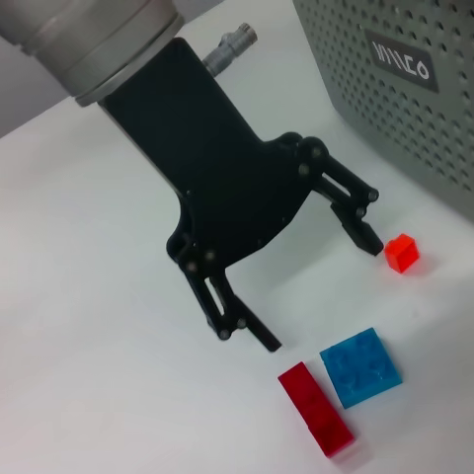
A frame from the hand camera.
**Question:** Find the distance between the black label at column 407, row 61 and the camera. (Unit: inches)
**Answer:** 11.4

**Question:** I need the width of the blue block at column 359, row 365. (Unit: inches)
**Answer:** 1.2

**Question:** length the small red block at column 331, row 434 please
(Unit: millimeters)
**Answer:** 48

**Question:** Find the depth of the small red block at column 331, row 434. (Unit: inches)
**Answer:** 11.2

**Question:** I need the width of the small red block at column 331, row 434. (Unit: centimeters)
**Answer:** 1.4

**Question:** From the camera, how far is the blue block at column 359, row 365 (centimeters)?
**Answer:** 30.2

